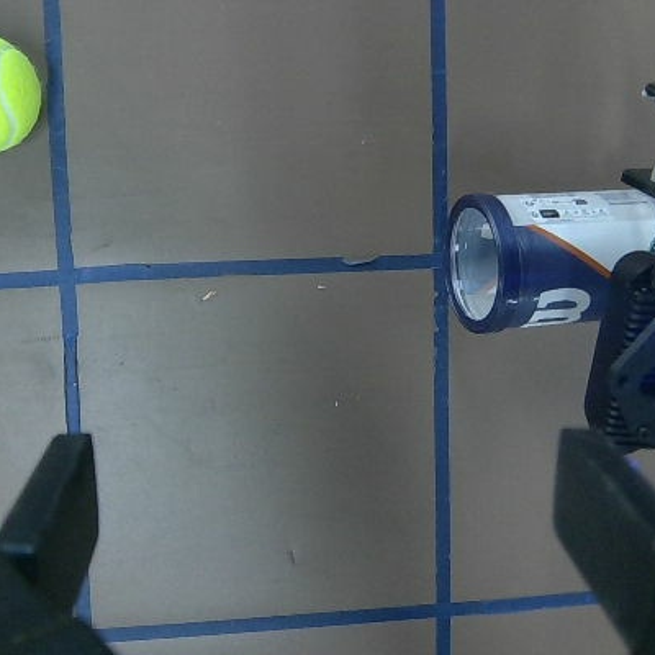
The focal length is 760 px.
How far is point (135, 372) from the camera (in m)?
0.481
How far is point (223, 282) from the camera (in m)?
0.482
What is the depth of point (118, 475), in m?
0.485
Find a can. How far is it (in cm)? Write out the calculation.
Position in the image: (531, 262)
Edges: (554, 194), (559, 324)
Apparent size = √((559 - 554)² + (324 - 194)²) = 130 px
Physical size ≈ 6.2 cm
Depth = focal length · physical size / apparent size = 760 · 6.2 / 130 = 36.2 cm
